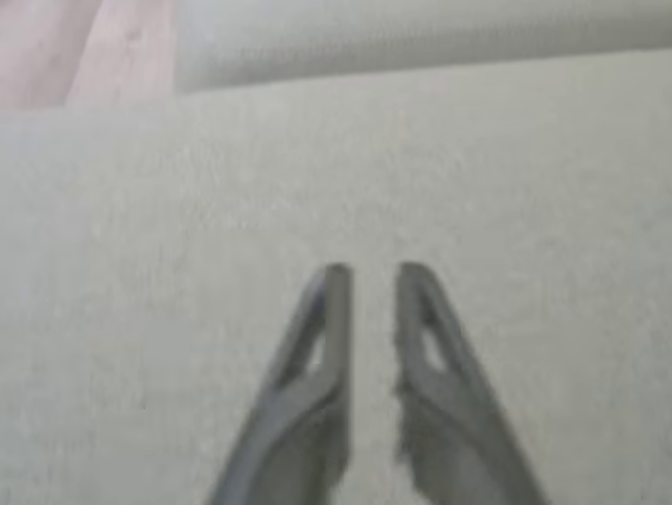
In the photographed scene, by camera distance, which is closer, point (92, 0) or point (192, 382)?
point (192, 382)

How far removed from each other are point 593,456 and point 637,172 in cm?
17.5

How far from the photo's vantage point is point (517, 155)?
37.1 centimetres

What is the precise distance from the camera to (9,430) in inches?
10.09

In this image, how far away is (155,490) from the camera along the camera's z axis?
9.25 inches

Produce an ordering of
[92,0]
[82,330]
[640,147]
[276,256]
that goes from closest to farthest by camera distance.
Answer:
[82,330], [276,256], [640,147], [92,0]

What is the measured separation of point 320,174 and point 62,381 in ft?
0.545

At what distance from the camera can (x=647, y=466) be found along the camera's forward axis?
0.230 meters

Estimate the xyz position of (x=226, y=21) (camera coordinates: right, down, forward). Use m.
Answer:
(-0.108, -0.228, 0.675)

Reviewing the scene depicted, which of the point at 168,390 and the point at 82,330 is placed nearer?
the point at 168,390

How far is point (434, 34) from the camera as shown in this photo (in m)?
0.646

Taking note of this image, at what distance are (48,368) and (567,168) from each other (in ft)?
0.869

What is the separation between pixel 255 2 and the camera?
68.7 cm

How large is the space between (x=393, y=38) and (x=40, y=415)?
1.616 feet

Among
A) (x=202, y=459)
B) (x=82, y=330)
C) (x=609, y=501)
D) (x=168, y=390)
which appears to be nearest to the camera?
(x=609, y=501)

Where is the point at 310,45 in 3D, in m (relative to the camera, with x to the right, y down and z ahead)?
(-0.023, -0.194, 0.640)

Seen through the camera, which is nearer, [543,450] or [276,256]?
[543,450]

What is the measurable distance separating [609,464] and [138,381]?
17.4cm

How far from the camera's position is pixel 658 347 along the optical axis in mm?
263

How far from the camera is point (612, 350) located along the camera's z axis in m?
0.264

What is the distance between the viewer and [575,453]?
0.768 ft

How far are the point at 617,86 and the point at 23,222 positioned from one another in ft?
1.204

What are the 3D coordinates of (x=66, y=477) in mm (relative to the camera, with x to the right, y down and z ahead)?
(-91, 76, 240)
